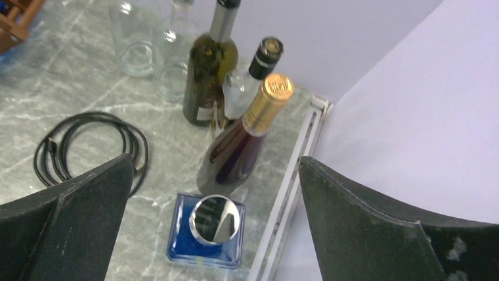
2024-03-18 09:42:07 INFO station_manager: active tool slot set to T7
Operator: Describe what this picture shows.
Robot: A gripper with two dark fingers reaches over a speckled grey surface holding several bottles, some clear glassware, a coiled cable and a small blue item with a round silvery top.
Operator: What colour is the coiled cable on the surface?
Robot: The coiled cable is black.
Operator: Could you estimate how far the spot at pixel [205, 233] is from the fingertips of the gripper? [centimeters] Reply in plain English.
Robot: My estimate: 8.9 cm.
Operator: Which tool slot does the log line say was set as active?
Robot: The active tool slot was set to T7.
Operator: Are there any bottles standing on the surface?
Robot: Yes, there are.
